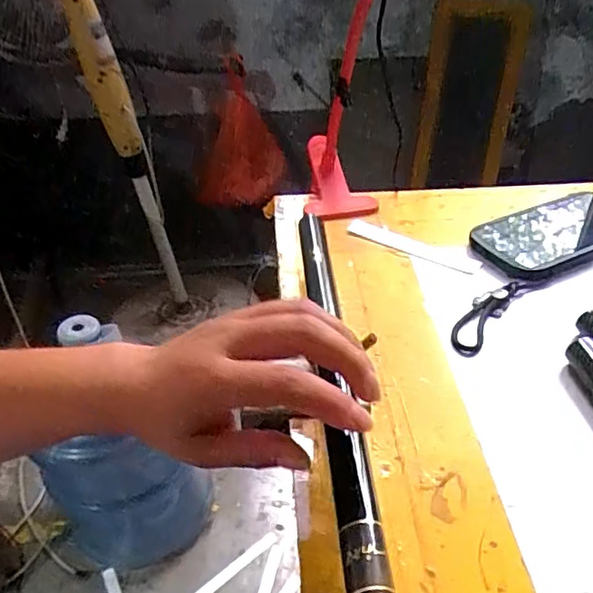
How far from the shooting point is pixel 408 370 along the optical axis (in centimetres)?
38.1

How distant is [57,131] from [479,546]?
116.8 centimetres

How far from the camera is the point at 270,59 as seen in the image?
1515mm

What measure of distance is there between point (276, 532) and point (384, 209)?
0.733 m

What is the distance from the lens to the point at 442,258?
0.482 metres

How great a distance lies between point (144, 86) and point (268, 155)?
0.338 metres

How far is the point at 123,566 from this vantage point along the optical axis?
3.319 feet

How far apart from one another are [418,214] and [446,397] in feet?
0.789

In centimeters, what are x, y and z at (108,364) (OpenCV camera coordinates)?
(-10.4, 3.8, 32.4)

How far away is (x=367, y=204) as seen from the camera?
1.861 ft

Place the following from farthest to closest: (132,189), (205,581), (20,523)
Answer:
(132,189)
(20,523)
(205,581)

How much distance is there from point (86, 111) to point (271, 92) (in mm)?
512

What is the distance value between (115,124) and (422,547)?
1134mm

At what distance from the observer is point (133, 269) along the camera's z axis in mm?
1428

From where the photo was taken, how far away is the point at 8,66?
3.635ft

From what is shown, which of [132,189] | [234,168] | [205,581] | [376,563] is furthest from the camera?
[234,168]

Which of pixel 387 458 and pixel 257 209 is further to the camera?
pixel 257 209

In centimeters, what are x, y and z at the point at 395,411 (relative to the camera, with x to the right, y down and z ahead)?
(6.3, 7.3, 35.5)

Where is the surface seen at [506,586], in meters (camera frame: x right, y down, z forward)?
(0.102, 0.141, 0.267)

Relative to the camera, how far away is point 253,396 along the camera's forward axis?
0.259m

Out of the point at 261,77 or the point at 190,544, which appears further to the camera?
the point at 261,77

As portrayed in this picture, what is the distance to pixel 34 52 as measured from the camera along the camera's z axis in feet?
3.673
